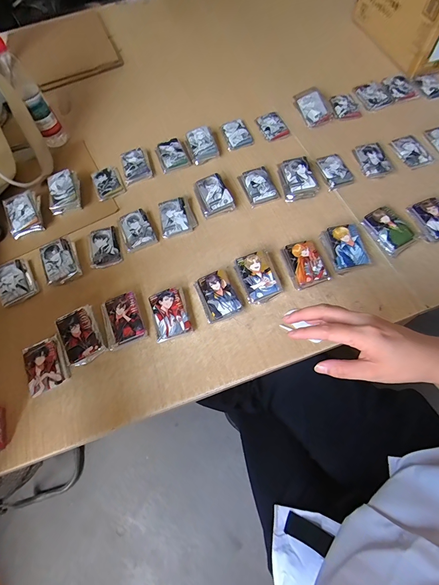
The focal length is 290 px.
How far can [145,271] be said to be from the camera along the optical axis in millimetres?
567

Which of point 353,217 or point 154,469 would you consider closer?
point 353,217

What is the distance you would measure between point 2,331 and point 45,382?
143 millimetres

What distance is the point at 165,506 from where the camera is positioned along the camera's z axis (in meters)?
0.955

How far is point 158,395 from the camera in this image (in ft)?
1.506

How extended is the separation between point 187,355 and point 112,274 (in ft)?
0.751

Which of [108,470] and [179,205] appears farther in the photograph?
[108,470]

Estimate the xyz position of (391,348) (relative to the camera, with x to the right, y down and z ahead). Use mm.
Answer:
(195, 63, 326)

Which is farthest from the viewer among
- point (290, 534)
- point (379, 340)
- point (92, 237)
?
point (92, 237)

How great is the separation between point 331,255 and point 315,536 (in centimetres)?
46.7

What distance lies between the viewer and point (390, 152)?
703 millimetres

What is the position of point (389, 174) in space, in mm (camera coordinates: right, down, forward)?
(385, -268, 658)

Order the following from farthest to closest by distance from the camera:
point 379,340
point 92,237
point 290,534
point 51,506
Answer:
point 51,506, point 92,237, point 290,534, point 379,340

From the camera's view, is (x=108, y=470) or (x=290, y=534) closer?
(x=290, y=534)

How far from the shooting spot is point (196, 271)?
0.560m

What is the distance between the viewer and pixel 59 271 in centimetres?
54.3

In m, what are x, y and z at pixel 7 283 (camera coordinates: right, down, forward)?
(-0.405, -0.016, 0.543)

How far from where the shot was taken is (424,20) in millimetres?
808

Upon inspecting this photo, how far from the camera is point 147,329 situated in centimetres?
51.2

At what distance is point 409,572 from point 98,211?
2.411 feet

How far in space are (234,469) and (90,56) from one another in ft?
4.691

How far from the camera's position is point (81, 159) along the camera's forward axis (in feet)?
2.322

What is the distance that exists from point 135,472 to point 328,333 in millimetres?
972
